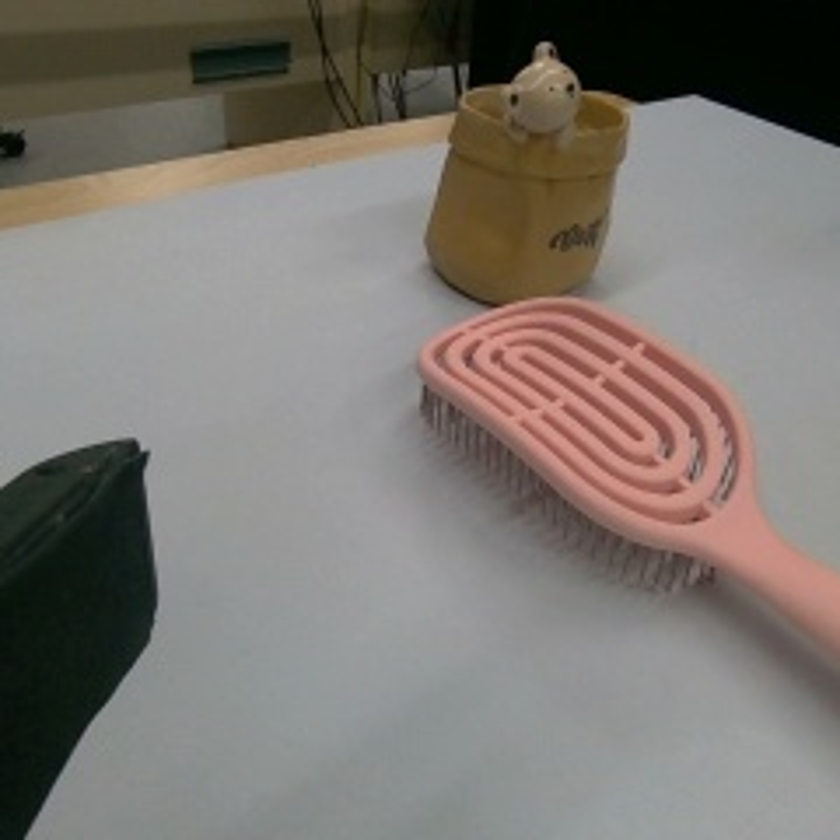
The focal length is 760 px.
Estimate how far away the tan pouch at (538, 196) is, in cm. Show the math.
Real size ≈ 7.4 cm
Edges: (442, 175), (606, 211)
Size in pixels = √((606 − 442)² + (211 − 175)²) = 168 px
Distance from the camera = focal length × real size ÷ size in pixels = 760 × 7.4 ÷ 168 = 33.5 cm
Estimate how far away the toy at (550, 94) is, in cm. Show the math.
Real size ≈ 2.8 cm
Edges: (505, 94), (579, 94)
Size in pixels = 579 − 505 = 74 px
Distance from the camera = focal length × real size ÷ size in pixels = 760 × 2.8 ÷ 74 = 28.8 cm
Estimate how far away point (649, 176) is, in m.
0.497
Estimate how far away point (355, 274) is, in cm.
35.4
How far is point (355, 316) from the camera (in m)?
0.325
